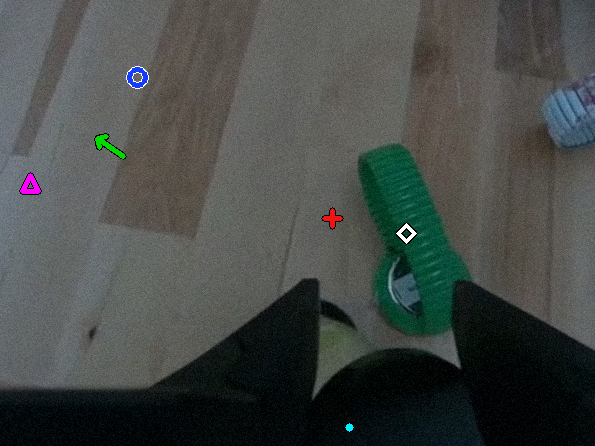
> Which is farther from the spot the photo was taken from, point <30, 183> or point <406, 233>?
point <30, 183>
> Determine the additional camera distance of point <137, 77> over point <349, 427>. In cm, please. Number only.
14.4
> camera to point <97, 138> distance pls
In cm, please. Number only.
23.3
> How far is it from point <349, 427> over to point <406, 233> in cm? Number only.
9.2
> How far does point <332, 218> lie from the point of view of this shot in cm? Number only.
21.3
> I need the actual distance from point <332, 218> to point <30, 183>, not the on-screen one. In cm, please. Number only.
14.5
